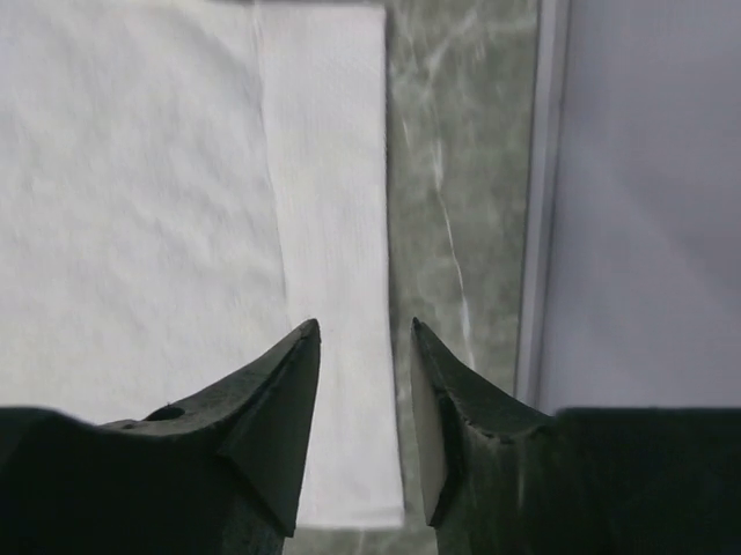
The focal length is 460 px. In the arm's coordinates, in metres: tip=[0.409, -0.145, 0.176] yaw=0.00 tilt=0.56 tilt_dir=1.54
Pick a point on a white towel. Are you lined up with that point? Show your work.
White towel: at (193, 145)
Spot straight below the gripper: (369, 226)
Gap right in the picture ≈ -0.110 m
Gap up in the picture ≈ 0.053 m
Picture right, in the arm's axes = (cos(yaw), sin(yaw)) = (cos(0.00), sin(0.00)) = (1.000, 0.000)
Picture up, in the arm's axes = (-sin(yaw), cos(yaw)) = (0.000, 1.000)
Move = gap right * picture right + gap up * picture up = -0.110 * (1.000, 0.000) + 0.053 * (0.000, 1.000) = (-0.110, 0.053) m
New position = tip + move = (0.409, -0.145) + (-0.110, 0.053) = (0.299, -0.092) m
Distance to move = sqrt((-0.110)^2 + 0.053^2) = 0.122 m
Lined up (within 0.02 m)? 0.122 >= 0.02, so no
